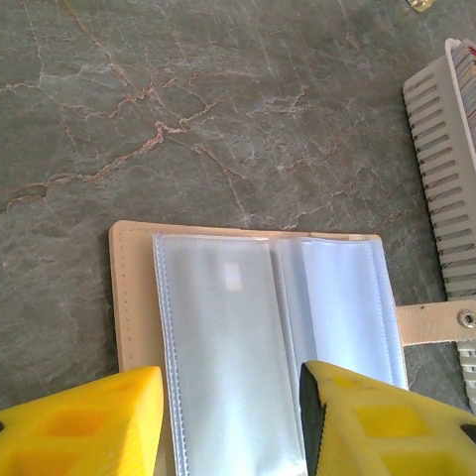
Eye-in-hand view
my fingertips and the beige card holder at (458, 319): how far apart?
Answer: 182 millimeters
